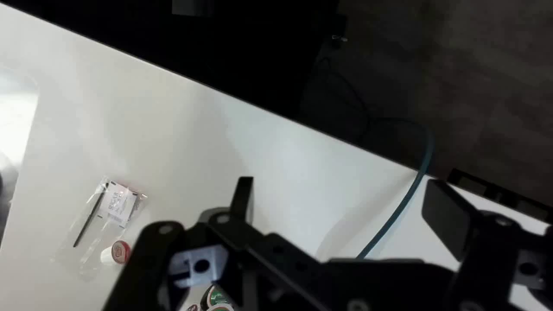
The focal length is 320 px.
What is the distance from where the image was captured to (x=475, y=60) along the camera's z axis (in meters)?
1.282

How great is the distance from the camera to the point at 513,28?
4.113ft

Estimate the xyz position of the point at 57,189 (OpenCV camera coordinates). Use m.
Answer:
(-0.327, 0.049, 0.468)

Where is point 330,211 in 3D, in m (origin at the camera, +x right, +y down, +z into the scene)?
(0.078, 0.082, 0.475)

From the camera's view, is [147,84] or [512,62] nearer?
[147,84]

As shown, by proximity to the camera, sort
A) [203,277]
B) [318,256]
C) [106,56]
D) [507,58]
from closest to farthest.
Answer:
[203,277]
[106,56]
[318,256]
[507,58]

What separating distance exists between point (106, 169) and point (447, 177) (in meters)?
1.350

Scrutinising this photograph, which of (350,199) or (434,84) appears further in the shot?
(434,84)

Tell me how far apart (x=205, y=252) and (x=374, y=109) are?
51.65 inches

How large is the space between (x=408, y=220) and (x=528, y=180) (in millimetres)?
1268

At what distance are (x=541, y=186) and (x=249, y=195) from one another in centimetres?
170.6

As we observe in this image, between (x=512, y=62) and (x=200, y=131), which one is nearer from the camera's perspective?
(x=200, y=131)

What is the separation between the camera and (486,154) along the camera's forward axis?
1.360 metres

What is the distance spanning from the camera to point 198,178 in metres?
0.465

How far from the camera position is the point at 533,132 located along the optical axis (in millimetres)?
1337

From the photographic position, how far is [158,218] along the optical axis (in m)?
0.478

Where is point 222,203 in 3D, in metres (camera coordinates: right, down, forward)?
(-0.083, 0.070, 0.473)

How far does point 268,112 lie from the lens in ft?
1.463

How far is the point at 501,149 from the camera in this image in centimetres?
135.5

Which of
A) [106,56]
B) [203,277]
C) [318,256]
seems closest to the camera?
[203,277]

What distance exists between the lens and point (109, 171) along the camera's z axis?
46.3 cm

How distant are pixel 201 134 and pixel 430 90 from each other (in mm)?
1157

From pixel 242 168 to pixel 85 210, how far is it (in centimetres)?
24.4
